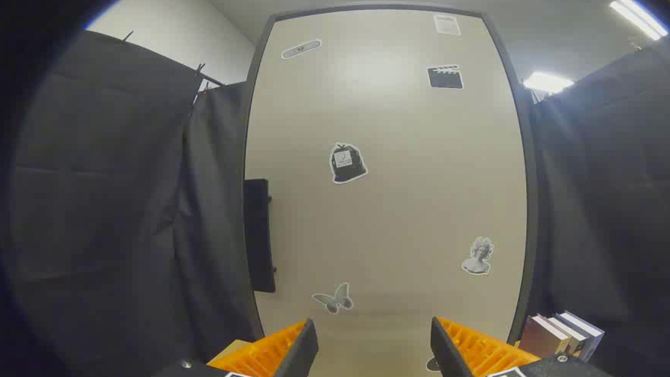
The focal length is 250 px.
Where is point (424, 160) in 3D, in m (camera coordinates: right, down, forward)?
(0.098, -0.038, 0.268)

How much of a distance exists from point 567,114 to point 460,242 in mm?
859

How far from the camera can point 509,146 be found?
0.24 meters

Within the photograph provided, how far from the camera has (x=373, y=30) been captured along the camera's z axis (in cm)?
30.0

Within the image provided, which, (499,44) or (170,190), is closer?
(499,44)

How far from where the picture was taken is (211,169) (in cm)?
121.9

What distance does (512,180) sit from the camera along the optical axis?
9.51 inches

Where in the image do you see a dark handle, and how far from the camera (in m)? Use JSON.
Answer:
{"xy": [258, 235], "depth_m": 0.273}

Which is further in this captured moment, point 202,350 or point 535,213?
point 202,350

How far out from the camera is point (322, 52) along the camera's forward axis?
1.024ft

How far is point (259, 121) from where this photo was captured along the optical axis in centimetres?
31.6

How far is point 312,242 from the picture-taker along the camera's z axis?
28.3 cm

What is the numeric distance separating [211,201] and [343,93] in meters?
1.09

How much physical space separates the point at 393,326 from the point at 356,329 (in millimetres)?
46

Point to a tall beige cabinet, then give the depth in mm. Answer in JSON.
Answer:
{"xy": [389, 212], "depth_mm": 270}

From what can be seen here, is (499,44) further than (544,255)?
No

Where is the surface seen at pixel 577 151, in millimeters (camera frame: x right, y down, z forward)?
(807, -186, 545)

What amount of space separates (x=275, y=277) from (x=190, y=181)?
1.17 metres

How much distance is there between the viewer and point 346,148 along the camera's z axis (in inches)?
11.31
